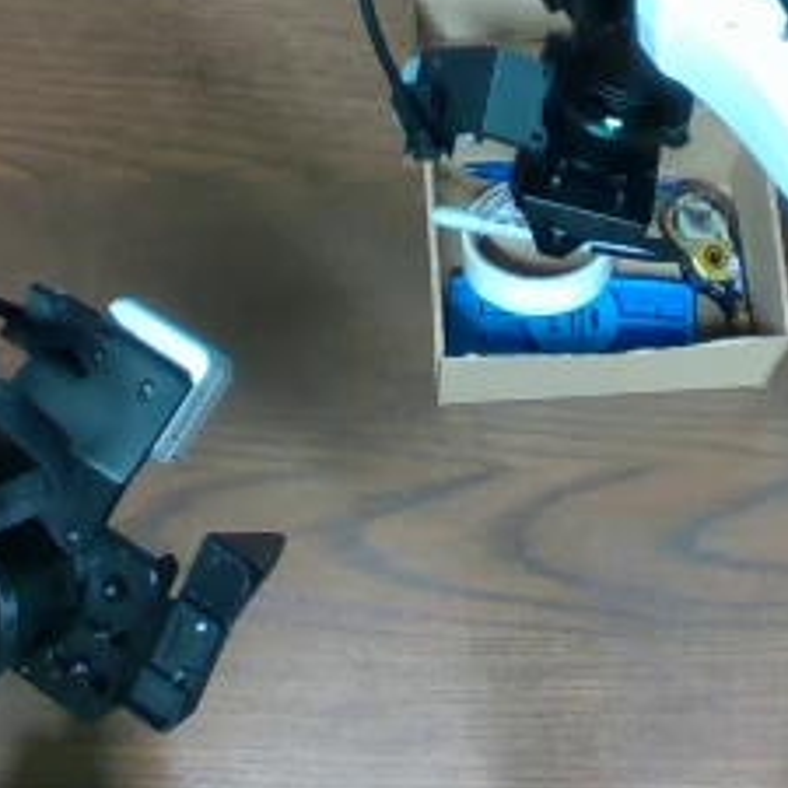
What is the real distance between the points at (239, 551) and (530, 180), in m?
0.272
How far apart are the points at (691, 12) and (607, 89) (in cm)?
12.4
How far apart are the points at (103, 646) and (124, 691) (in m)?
0.021
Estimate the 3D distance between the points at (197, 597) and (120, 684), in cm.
3.7
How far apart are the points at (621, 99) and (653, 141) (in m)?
0.043
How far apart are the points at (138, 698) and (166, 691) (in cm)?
1.2
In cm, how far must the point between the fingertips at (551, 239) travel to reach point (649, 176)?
10.4
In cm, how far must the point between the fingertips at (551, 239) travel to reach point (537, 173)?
10.7
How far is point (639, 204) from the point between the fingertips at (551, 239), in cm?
10.7
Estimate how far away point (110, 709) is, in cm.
52.5
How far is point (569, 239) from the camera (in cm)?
83.7
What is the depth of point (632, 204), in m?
0.754
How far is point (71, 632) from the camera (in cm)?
52.2
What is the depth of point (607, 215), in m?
0.748
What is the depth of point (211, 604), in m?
0.530
